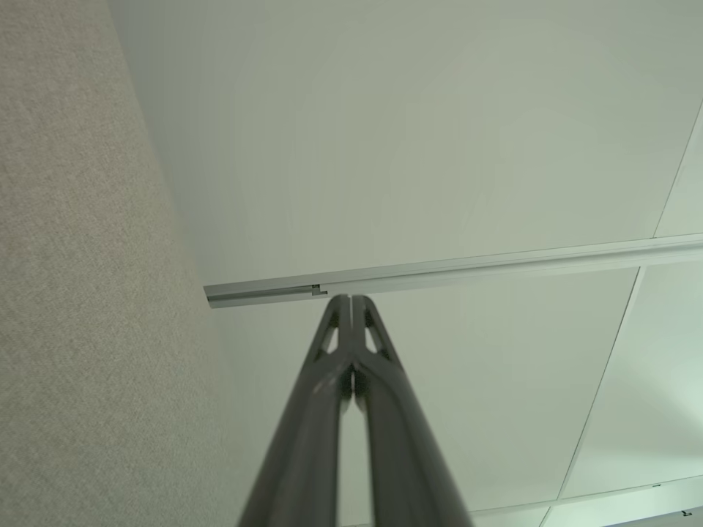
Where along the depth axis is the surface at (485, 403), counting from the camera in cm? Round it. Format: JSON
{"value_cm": 106}
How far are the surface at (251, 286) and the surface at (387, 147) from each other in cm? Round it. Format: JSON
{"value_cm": 40}
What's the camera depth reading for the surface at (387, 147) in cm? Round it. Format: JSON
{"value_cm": 65}
